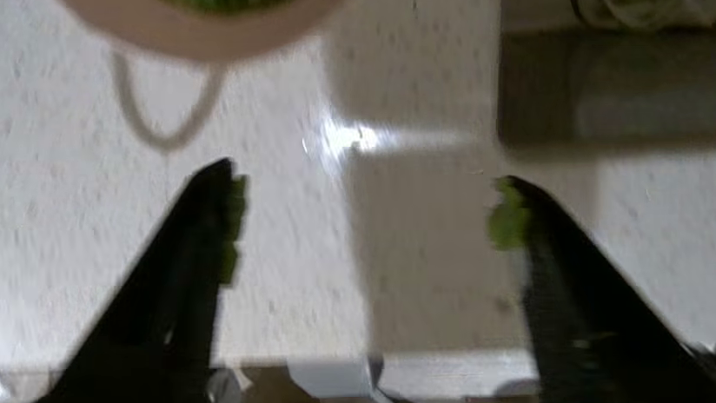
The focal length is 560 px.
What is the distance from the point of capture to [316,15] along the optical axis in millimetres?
195

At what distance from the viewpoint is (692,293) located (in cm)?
25.4

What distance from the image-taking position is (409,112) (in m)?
0.22

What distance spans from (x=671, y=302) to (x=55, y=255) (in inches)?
10.71

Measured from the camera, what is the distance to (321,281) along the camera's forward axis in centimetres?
24.7

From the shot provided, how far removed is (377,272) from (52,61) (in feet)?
0.51

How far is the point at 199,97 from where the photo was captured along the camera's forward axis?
0.22 metres

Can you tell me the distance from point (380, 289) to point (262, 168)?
0.07 metres

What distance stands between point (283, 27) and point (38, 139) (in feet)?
0.36

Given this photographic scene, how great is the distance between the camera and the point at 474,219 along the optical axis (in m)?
0.23

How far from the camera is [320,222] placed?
0.24m

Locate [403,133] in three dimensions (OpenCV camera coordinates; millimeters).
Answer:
(18, -27, 224)

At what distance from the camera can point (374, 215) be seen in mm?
235

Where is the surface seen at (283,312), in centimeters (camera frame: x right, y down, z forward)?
(-3.4, 5.0, 25.3)

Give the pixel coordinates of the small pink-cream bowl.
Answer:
(177, 9)
